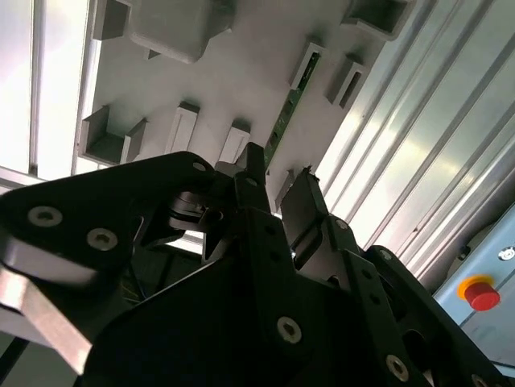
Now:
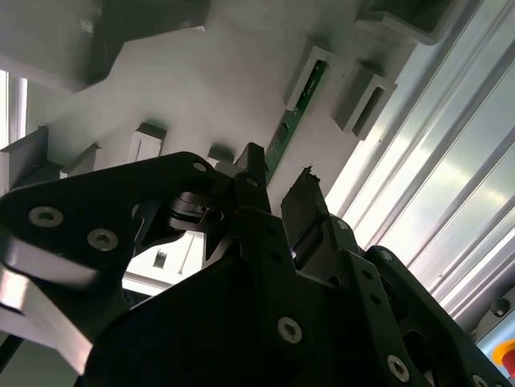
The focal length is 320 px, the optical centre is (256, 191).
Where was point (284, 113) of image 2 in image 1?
[289, 92]
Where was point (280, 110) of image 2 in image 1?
[286, 91]
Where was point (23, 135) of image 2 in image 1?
[90, 113]
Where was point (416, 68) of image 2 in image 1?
[387, 58]
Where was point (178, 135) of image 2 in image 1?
[208, 111]
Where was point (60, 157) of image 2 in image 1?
[117, 130]
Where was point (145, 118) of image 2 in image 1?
[183, 97]
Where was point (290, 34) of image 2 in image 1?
[293, 33]
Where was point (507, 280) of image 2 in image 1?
[470, 232]
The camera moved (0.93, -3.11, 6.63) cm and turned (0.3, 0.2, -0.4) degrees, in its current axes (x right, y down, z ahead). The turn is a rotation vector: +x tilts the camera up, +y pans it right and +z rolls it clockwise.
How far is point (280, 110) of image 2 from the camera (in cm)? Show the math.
In image 1: (286, 91)
Lens distortion: small
Without the rotation = (286, 91) rotated by (-0.3, -0.2, 0.4) degrees = (286, 93)
Disparity in y = 93 - 110 = -17 px
Pixels from centre = 93 - 191 = -98 px
Depth = (focal length × move down - pixels from centre × move ahead) / disparity = (320 × (-3.11) - (-98) × 6.63) / (-17) = (-995.2 - (-649.74)) / (-17) = -345.46 / (-17) = 20.3 cm
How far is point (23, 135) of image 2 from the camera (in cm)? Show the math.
In image 1: (90, 113)
Lens distortion: small
Without the rotation = (90, 113) rotated by (-0.3, -0.2, 0.4) degrees = (89, 113)
Disparity in x = 89 - 23 = 66 px
Pixels from centre = 89 - 256 = -167 px
Depth = (focal length × move right - pixels from centre × move ahead) / disparity = (320 × 0.93 - (-167) × 6.63) / 66 = (297.6 - (-1107.21)) / 66 = 1404.81 / 66 = 21.3 cm
